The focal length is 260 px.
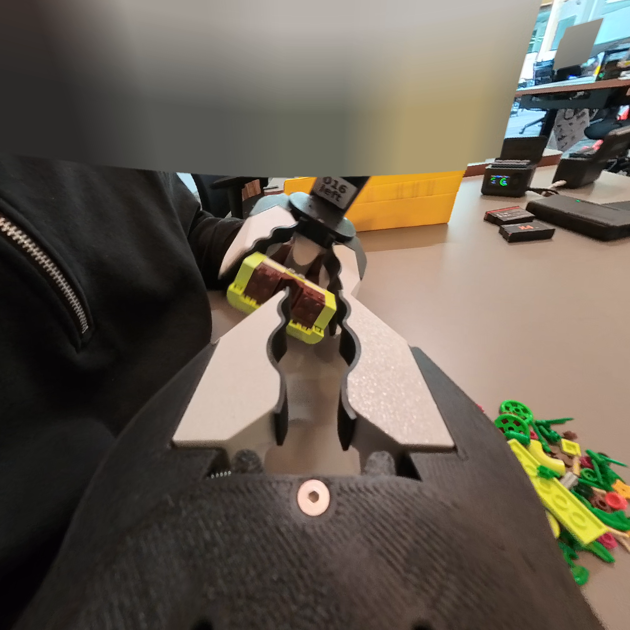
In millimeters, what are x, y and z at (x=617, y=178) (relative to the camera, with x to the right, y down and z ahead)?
(584, -265, 511)

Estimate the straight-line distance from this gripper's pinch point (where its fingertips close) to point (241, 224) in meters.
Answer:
0.249

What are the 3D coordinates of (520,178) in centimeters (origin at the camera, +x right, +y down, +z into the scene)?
(37.7, -25.0, 48.5)

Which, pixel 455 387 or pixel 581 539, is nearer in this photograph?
pixel 455 387

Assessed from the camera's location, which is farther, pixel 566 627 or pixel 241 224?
pixel 241 224

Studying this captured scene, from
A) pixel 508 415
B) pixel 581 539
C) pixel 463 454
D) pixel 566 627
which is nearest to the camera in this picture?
pixel 566 627

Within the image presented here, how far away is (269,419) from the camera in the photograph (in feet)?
0.226

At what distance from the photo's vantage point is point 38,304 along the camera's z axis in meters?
0.153

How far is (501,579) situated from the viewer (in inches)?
1.60

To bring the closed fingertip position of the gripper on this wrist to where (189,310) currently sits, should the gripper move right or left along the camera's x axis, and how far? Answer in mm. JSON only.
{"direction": "left", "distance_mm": 129}

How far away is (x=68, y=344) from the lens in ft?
0.563

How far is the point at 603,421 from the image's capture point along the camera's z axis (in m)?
0.174

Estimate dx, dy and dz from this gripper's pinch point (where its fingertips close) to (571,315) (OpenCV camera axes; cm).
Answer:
(24.4, 1.5, 9.8)

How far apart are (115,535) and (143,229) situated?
0.830ft

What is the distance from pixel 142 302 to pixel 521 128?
20.423ft

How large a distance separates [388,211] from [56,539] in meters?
0.494

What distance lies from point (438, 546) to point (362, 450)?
0.103 feet

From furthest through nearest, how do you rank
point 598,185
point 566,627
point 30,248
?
point 598,185, point 30,248, point 566,627

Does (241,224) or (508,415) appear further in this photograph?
(241,224)

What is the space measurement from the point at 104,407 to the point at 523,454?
27.1 centimetres

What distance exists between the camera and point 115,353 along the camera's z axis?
201 mm

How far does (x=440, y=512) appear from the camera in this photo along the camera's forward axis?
0.048m

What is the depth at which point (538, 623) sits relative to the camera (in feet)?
0.122

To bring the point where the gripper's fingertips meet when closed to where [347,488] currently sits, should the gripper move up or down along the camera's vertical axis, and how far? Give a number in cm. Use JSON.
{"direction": "down", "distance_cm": 4.8}

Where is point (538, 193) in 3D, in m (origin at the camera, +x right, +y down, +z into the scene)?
(0.427, -0.232, 0.505)

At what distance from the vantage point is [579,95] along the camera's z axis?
180.4 cm
